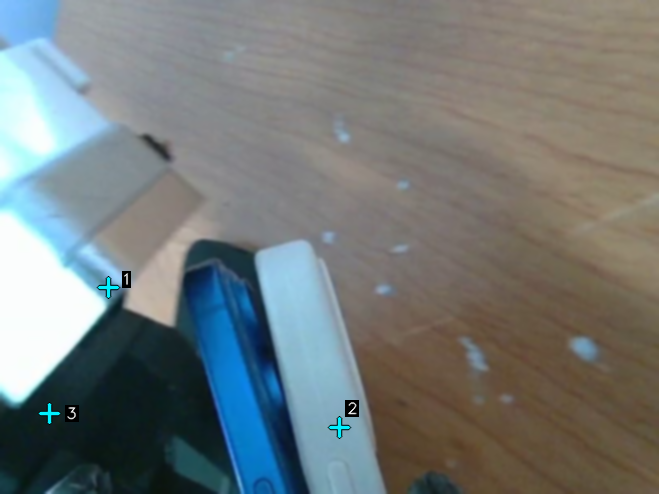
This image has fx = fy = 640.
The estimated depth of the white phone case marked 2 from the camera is 9.9 centimetres.
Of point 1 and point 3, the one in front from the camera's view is point 1.
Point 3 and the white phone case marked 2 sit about 7.2 centimetres from each other.
